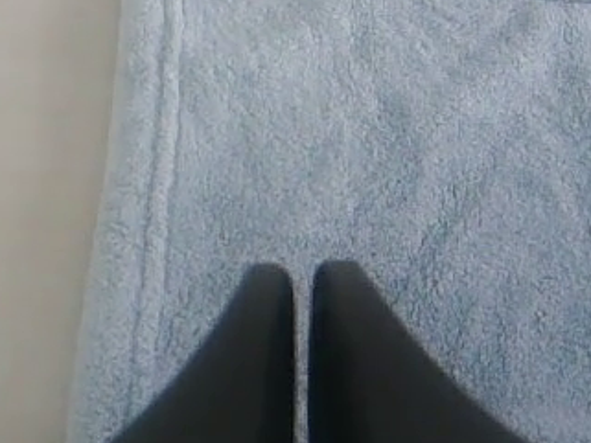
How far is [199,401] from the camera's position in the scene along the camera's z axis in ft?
0.270

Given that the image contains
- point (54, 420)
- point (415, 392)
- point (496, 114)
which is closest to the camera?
point (415, 392)

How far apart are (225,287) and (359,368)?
0.583ft

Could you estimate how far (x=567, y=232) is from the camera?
11.55 inches

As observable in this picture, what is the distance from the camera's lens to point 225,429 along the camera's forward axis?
0.253 ft

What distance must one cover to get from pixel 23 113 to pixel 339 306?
20.1cm

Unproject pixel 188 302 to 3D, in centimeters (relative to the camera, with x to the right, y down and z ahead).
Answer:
(-3.0, 2.3, 26.1)

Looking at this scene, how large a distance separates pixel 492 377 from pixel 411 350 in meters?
0.183

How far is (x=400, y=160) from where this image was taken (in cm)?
29.3

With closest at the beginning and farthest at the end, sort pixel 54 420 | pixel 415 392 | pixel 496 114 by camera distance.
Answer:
1. pixel 415 392
2. pixel 54 420
3. pixel 496 114

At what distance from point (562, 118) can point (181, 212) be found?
137mm

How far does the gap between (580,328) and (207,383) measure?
0.217 meters

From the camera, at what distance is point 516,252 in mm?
287

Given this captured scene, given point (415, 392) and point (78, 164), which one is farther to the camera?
point (78, 164)

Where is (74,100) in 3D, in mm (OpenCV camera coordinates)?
(-70, -38, 283)

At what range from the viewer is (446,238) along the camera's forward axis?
0.284m

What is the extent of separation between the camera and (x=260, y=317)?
0.100m

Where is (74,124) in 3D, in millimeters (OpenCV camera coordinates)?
(-69, -30, 280)

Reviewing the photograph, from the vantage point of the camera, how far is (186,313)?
25.9cm

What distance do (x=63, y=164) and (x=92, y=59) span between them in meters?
0.039

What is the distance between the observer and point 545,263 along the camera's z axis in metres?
0.287

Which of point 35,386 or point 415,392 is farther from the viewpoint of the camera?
point 35,386

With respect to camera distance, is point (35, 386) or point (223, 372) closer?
point (223, 372)
